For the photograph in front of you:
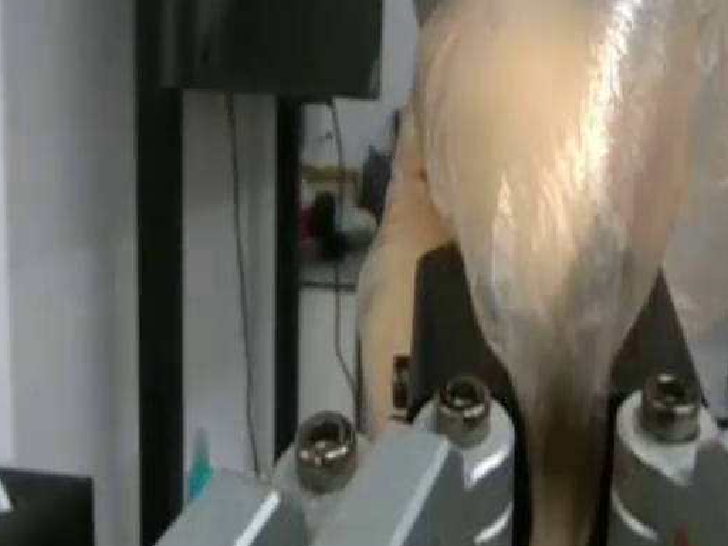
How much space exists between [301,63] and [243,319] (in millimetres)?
426

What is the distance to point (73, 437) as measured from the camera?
2.955 ft

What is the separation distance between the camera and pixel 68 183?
0.85 m

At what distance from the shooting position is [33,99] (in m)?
0.79

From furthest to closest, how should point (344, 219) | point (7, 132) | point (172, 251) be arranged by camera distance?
point (344, 219) → point (172, 251) → point (7, 132)

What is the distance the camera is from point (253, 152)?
1.35 meters

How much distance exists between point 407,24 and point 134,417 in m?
2.16

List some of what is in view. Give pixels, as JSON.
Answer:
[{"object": "bag", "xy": [596, 195]}]

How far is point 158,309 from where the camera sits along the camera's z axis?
0.89 m

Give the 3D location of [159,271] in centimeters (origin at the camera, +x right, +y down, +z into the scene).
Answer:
(-24.4, -0.2, 88.5)

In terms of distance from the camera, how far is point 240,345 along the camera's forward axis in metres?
1.36

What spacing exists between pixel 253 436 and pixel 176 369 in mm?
549

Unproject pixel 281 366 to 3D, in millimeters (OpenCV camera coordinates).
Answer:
(-163, 143, 1467)

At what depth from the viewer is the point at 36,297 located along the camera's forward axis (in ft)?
2.68

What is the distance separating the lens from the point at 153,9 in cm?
82.1

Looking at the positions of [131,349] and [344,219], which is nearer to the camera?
[131,349]

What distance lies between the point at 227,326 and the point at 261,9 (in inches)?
19.36

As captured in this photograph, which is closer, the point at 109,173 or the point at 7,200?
the point at 7,200
